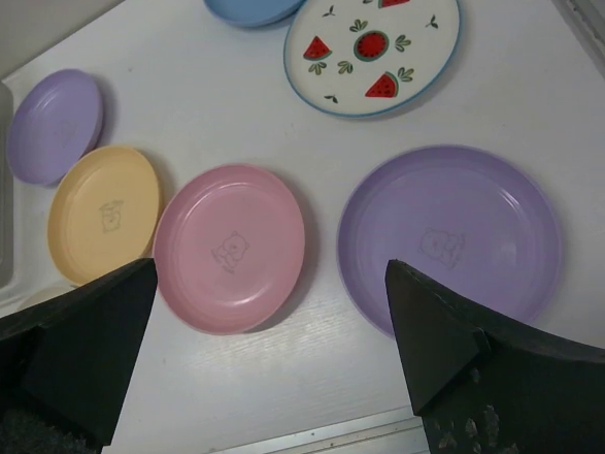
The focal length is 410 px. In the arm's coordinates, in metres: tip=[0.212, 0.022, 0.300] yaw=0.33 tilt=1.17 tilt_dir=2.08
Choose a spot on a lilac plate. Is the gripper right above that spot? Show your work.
Lilac plate: pixel (452, 211)
Where the gripper would land: (391, 305)
Offset right in the picture ≈ 0.066 m
Offset up in the picture ≈ 0.091 m
Picture right, in the arm's axes = (cos(yaw), sin(yaw)) = (cos(0.33), sin(0.33)) = (0.946, 0.324)
Picture up, in the arm's axes = (-sin(yaw), cos(yaw)) = (-0.324, 0.946)
Move = offset right × picture right + offset up × picture up = 0.066 × (0.946, 0.324) + 0.091 × (-0.324, 0.946) = (0.033, 0.107) m
Target = tip + move = (0.212, 0.022) + (0.033, 0.107) = (0.245, 0.129) m
Distance to move = √(0.033² + 0.107²) = 0.112 m
Lined up (within 0.02 m)? 0.112 ≥ 0.02, so no
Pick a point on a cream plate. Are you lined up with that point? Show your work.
Cream plate: pixel (372, 39)
Where the gripper would land: (391, 305)
Offset right in the picture ≈ -0.002 m
Offset up in the picture ≈ 0.309 m
Picture right, in the arm's axes = (cos(yaw), sin(yaw)) = (cos(0.33), sin(0.33)) = (0.946, 0.324)
Picture up, in the arm's axes = (-sin(yaw), cos(yaw)) = (-0.324, 0.946)
Move = offset right × picture right + offset up × picture up = -0.002 × (0.946, 0.324) + 0.309 × (-0.324, 0.946) = (-0.102, 0.292) m
Target = tip + move = (0.212, 0.022) + (-0.102, 0.292) = (0.110, 0.314) m
Distance to move = √((-0.102)² + 0.292²) = 0.309 m
Lined up (within 0.02 m)? 0.309 ≥ 0.02, so no
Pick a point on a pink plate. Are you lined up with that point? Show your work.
Pink plate: pixel (230, 233)
Where the gripper would land: (391, 305)
Offset right in the picture ≈ -0.185 m
Offset up in the picture ≈ 0.088 m
Picture right, in the arm's axes = (cos(yaw), sin(yaw)) = (cos(0.33), sin(0.33)) = (0.946, 0.324)
Picture up, in the arm's axes = (-sin(yaw), cos(yaw)) = (-0.324, 0.946)
Move = offset right × picture right + offset up × picture up = -0.185 × (0.946, 0.324) + 0.088 × (-0.324, 0.946) = (-0.204, 0.023) m
Target = tip + move = (0.212, 0.022) + (-0.204, 0.023) = (0.008, 0.045) m
Distance to move = √((-0.204)² + 0.023²) = 0.205 m
Lined up (within 0.02 m)? 0.205 ≥ 0.02, so no
